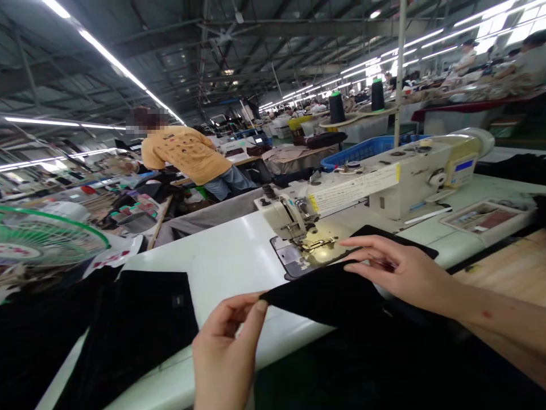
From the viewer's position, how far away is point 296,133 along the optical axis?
5585mm

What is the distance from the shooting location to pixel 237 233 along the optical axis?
2.308 feet

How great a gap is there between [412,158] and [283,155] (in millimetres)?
1280

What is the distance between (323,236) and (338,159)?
3.233 feet

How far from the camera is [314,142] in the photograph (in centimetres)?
158.8

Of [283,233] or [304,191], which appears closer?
[304,191]

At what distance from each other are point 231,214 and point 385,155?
94.3cm

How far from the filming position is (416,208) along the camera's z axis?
433 mm

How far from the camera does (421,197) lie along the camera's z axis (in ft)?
1.351

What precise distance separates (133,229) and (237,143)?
55.78 inches

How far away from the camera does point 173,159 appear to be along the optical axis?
1.478 m

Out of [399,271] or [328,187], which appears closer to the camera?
[399,271]

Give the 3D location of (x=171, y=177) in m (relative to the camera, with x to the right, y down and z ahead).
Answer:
(-0.976, -0.360, 1.860)

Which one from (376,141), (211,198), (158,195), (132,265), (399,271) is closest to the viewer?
(399,271)

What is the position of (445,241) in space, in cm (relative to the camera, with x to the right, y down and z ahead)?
(37.9, 10.6, 34.8)

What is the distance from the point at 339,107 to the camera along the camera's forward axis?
0.531 metres

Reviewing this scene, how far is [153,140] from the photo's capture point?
139.4 centimetres

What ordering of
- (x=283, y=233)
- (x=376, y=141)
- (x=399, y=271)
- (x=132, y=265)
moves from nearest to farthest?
1. (x=399, y=271)
2. (x=283, y=233)
3. (x=132, y=265)
4. (x=376, y=141)

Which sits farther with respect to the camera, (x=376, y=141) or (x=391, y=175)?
(x=376, y=141)

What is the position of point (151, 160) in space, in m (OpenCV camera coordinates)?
(-0.932, -0.464, 1.497)

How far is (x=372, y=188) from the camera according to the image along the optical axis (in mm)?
353

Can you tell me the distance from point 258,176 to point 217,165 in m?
0.828

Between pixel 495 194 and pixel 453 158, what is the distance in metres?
0.238
